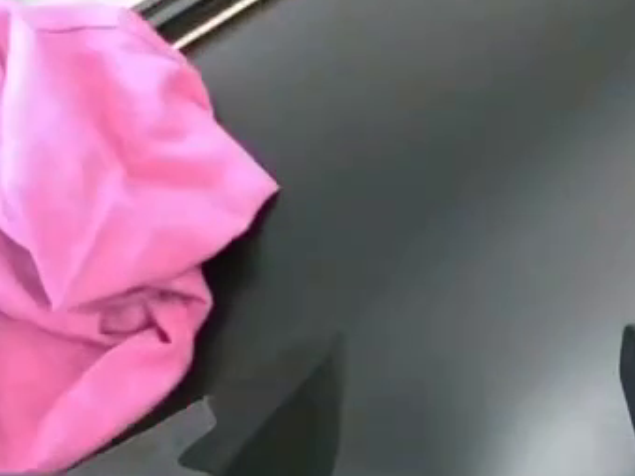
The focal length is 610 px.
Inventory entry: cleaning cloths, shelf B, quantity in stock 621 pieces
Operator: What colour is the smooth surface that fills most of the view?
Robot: The smooth surface is dark grey, close to black.
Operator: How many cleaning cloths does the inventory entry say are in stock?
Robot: 621 pieces
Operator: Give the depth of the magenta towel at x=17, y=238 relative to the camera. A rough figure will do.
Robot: 26 cm.
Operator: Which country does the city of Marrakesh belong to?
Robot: Marrakesh is a city in Morocco.
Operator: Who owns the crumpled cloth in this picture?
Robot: Can't tell from the photo.
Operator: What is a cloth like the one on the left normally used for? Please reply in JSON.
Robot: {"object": "cloth", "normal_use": "wiping or drying things"}
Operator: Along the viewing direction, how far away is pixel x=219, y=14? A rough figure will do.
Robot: 37 cm.
